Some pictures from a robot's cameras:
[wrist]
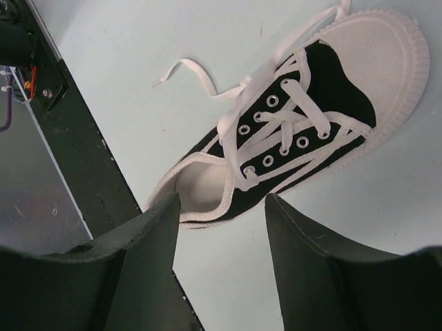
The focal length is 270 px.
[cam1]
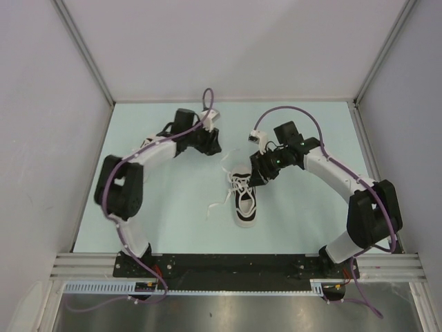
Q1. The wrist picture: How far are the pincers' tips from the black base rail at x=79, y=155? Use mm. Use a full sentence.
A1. The gap between the jaw tips and the black base rail at x=79, y=155 is about 340 mm.

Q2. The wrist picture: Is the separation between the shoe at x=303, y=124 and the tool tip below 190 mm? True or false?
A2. true

